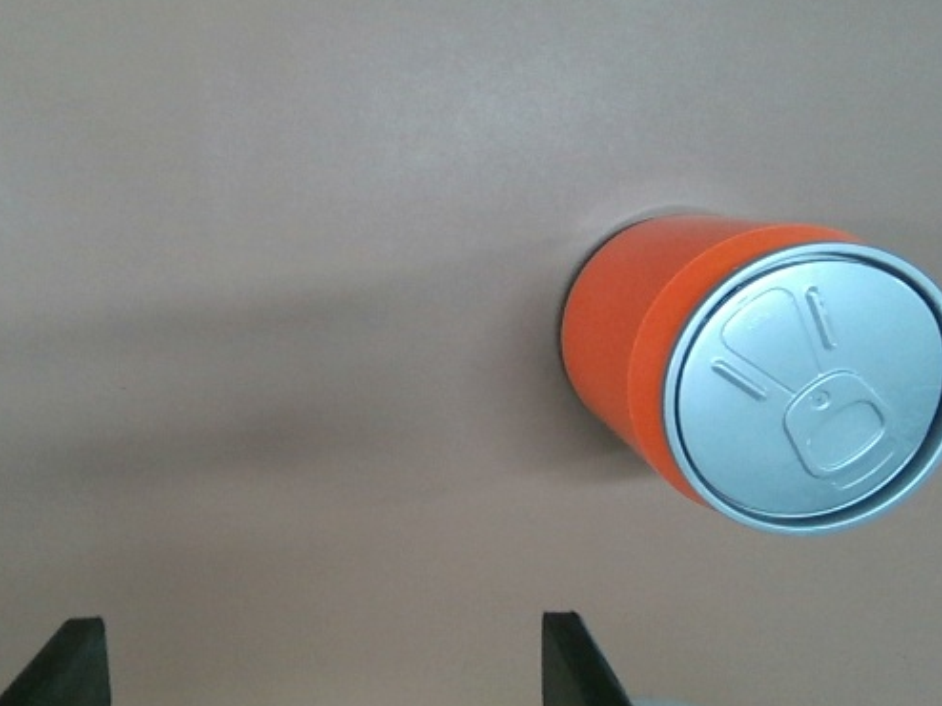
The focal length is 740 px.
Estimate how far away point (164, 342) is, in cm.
60.5
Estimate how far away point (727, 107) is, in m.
0.559
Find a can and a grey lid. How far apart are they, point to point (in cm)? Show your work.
Can: pixel (778, 363), depth ≈ 39.5 cm
Grey lid: pixel (817, 380), depth ≈ 39.7 cm
Difference across the image ≈ 2.4 cm
Depth difference = 39.7 - 39.5 = 0.2 cm
Total distance = √(difference across the image² + depth difference²) = √(2.4² + 0.2²) = 2.4 cm
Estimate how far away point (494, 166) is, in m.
0.571
